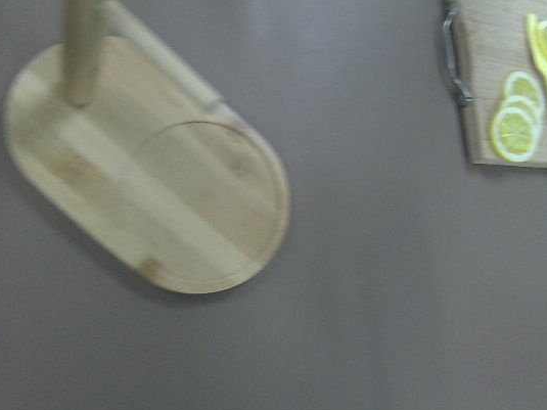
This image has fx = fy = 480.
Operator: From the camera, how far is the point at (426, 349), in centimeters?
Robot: 40.9 centimeters
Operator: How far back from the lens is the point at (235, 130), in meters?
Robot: 0.368 meters
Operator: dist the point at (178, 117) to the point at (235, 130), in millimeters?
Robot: 45 millimeters
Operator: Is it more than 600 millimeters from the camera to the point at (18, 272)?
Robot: no
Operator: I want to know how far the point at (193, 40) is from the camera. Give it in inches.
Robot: 15.0 inches
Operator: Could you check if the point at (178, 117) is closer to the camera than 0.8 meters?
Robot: yes
